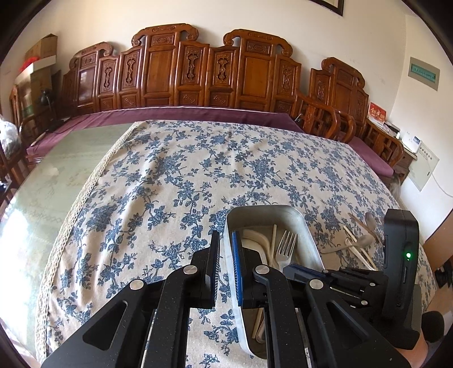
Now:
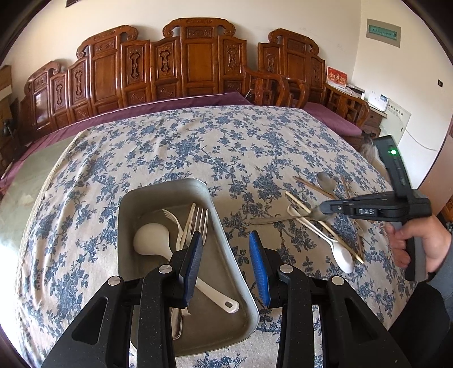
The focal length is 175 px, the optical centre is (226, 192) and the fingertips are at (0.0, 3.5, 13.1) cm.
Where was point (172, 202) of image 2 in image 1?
[260, 222]
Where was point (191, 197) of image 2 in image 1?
[279, 220]
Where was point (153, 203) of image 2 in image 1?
[247, 221]
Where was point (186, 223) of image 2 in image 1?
[271, 243]
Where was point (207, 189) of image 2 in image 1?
[300, 218]
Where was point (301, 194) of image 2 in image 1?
[353, 229]
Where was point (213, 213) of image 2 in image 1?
[305, 239]
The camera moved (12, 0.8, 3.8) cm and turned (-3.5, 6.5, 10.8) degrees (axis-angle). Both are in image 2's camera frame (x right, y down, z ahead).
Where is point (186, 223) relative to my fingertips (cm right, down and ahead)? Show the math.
Same point in image 1: (271, 243)
Lens distortion: too large to triangulate
Estimated depth ≈ 24.1 cm
Right of the camera ≈ -5.7 cm
Down from the camera ≈ 4.4 cm
From the fingertips = (right, down, depth) − fingertips = (-5.7, 4.4, 24.1) − (0.0, 3.5, 13.1) = (-5.7, 0.9, 11.0) cm
Would closing now pinch that exact spot? no
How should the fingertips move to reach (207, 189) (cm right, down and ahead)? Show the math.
Same point in image 1: (300, 218)
Lens distortion: too large to triangulate
Estimated depth ≈ 22.8 cm
Right of the camera = (x − centre x) × depth ÷ focal length = (207 − 226) × 22.8 ÷ 175 = -2.5 cm
Down from the camera = (y − centre y) × depth ÷ focal length = (189 − 192) × 22.8 ÷ 175 = -0.4 cm
From the fingertips = (right, down, depth) − fingertips = (-2.5, -0.4, 22.8) − (0.0, 3.5, 13.1) = (-2.5, -3.9, 9.7) cm
Would closing now pinch that exact spot? no
